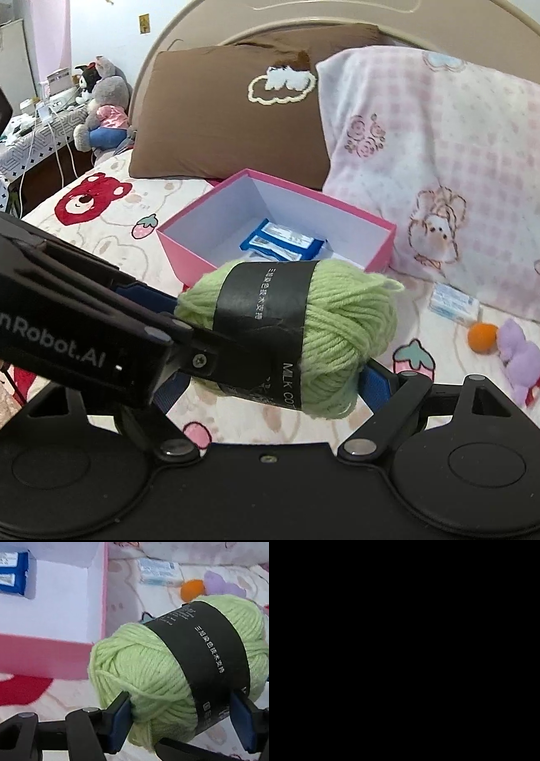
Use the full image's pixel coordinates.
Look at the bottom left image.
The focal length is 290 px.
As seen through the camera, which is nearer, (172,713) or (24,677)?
(172,713)

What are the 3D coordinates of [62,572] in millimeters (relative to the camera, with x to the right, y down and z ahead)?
(-121, -126, 463)

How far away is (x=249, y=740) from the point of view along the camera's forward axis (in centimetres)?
10.4

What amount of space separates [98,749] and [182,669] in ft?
0.24

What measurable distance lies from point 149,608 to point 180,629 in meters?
0.34

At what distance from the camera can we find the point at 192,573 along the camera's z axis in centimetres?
55.4

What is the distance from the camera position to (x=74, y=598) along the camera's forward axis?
0.45 metres

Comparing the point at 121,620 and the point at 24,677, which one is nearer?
the point at 24,677

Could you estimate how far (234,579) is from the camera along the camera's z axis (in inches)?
23.08

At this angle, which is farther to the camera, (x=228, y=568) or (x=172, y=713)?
(x=228, y=568)

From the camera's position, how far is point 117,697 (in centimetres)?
13.7

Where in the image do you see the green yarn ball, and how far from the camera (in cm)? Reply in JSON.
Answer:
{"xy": [181, 668], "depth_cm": 14.0}

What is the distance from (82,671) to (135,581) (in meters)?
0.21

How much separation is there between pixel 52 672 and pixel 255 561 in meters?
0.49

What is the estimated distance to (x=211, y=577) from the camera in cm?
51.4

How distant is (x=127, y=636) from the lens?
15.3 cm

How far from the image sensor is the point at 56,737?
3.73 inches

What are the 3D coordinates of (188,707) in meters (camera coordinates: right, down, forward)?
(0.026, 0.027, 0.142)
